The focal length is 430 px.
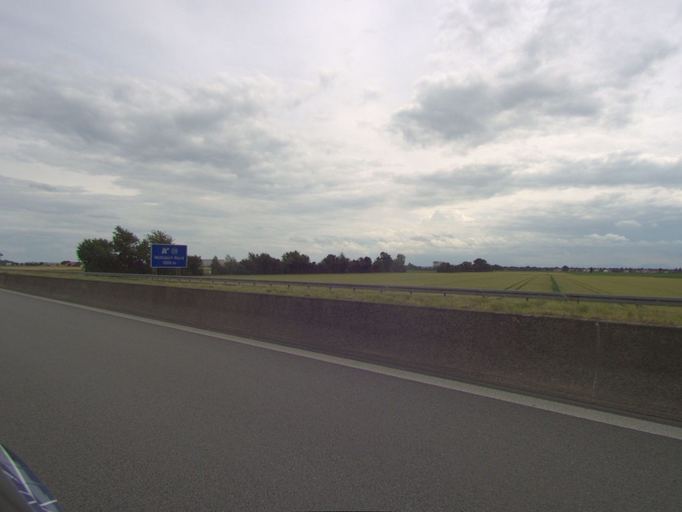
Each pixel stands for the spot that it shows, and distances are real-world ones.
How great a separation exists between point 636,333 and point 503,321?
4.53 ft

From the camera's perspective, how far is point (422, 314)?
601 centimetres

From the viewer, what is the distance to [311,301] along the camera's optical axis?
763 centimetres

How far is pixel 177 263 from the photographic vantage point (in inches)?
1904

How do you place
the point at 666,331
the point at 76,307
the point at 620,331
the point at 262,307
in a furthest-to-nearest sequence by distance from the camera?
1. the point at 76,307
2. the point at 262,307
3. the point at 620,331
4. the point at 666,331

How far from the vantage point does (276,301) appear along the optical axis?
27.1 ft

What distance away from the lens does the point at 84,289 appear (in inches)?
632

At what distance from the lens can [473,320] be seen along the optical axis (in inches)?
215

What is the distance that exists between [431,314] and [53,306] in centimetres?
1489

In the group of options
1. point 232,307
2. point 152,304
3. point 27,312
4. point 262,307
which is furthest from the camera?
point 27,312

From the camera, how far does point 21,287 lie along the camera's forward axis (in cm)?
2287

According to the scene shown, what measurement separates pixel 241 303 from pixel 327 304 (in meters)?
2.54

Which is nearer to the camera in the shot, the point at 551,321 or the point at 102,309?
the point at 551,321

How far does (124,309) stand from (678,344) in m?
13.1

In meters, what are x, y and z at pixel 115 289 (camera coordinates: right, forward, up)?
(-7.26, 13.89, -1.04)

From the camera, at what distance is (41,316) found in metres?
12.3

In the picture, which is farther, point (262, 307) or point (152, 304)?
point (152, 304)

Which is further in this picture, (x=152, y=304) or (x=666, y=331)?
(x=152, y=304)

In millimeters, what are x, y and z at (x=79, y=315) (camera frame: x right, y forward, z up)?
(-7525, 12439, -1673)

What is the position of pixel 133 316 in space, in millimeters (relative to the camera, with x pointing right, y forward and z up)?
(-5738, 11902, -1629)

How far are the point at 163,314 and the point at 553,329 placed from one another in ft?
31.0

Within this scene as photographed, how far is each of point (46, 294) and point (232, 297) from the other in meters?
14.5

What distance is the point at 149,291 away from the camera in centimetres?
1221
